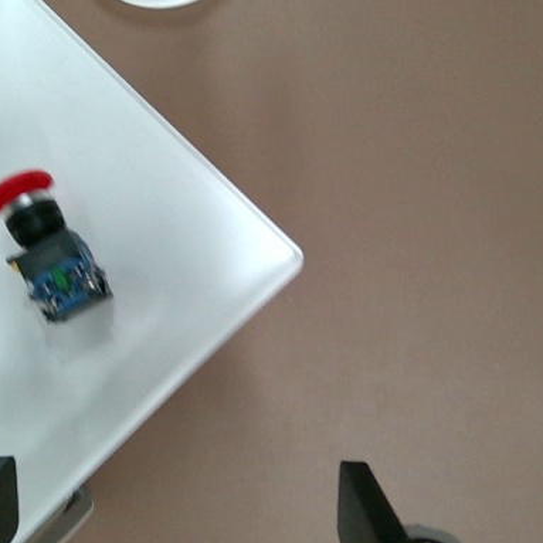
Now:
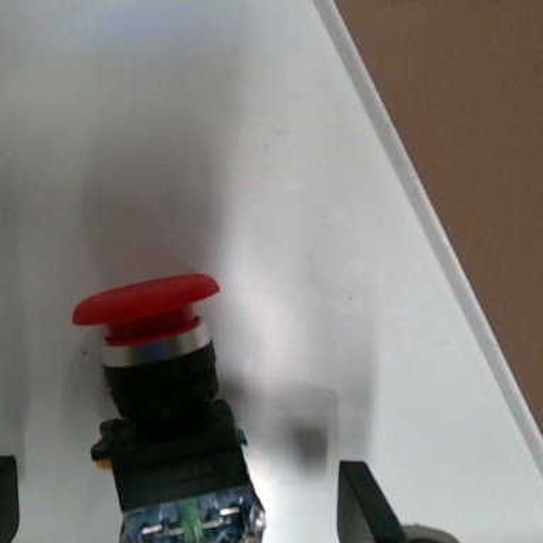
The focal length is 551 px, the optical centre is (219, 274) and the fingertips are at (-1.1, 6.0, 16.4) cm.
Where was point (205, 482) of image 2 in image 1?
[60, 255]
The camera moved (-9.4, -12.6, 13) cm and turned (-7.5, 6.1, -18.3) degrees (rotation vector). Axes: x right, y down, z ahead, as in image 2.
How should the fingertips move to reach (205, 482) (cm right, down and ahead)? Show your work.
Match in image 1: (60, 255)
Lens distortion: small
Corrected for the turn = (60, 255) rotated by (7.5, -6.1, 18.3) degrees = (18, 119)
Parallax in y = 119 - 482 = -363 px
Pixels from centre = 119 - 274 = -155 px
Depth = (focal length · move down - pixels from centre · move ahead) / parallax = (551 · (-12.6) - (-155) · 13) / (-363) = (-6942.6 - (-2015)) / (-363) = -4927.6 / (-363) = 13.6 cm
Right of the camera = (x - centre x) · depth / focal length = (205 - 219) · 13.6 / 551 = -0.3 cm
Down from the camera = (y - centre y) · depth / focal length = (482 - 274) · 13.6 / 551 = 5.1 cm
From the fingertips = (right, down, depth) - fingertips = (-0.3, 5.1, 13.6) - (-1.1, 6.0, 16.4) = (0.8, -0.9, -2.8) cm
If I closed now, would that point be between the fingertips? maybe
